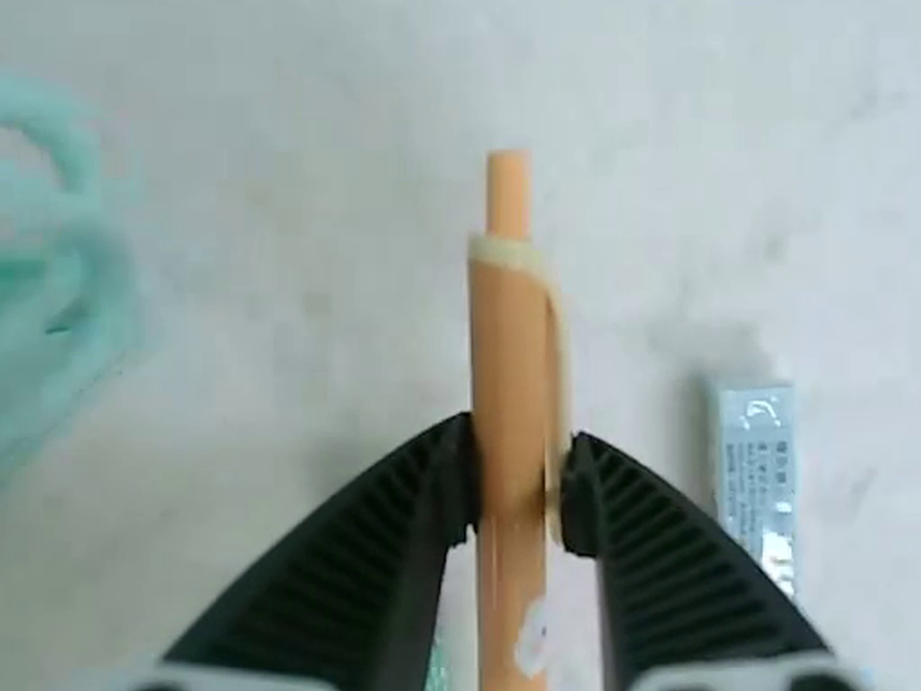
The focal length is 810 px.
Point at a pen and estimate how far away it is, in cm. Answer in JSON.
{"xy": [506, 306], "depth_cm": 12.1}
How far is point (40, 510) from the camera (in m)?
0.188
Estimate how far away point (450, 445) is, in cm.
12.5
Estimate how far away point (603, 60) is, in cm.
17.5
